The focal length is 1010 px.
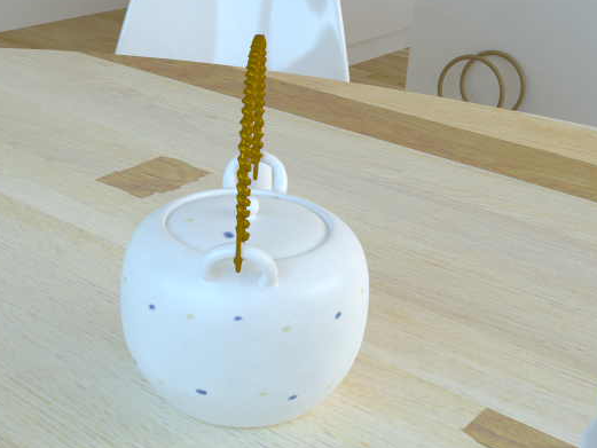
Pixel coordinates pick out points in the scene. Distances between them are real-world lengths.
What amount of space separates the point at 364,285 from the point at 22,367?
8.7 inches

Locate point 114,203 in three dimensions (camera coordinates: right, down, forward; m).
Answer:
(-0.16, -0.02, 0.86)

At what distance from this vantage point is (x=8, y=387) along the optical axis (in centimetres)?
60

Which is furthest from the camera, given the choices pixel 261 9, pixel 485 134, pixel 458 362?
pixel 261 9

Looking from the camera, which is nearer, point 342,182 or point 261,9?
point 342,182

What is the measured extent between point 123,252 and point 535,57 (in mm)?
1794

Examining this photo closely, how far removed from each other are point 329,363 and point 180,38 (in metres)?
1.25

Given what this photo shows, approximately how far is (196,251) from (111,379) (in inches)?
4.9

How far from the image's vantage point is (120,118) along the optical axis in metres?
1.07

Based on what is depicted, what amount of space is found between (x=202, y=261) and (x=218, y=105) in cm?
63

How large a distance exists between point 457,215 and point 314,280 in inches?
14.6

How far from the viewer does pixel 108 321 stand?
0.68m

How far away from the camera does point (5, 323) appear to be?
2.20ft

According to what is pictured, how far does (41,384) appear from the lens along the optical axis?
0.61 metres

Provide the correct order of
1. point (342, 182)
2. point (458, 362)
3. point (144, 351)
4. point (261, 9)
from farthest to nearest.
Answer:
1. point (261, 9)
2. point (342, 182)
3. point (458, 362)
4. point (144, 351)

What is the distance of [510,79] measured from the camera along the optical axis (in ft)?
8.01

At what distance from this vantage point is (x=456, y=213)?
895 millimetres

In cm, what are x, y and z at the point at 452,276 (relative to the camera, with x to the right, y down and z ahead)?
(12, 4, 78)

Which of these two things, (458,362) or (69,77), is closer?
(458,362)

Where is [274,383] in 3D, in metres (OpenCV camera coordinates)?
(-0.01, 0.09, 0.55)

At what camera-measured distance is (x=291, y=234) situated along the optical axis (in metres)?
0.57

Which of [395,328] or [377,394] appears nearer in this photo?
[377,394]

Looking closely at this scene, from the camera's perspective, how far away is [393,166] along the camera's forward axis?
0.99 m
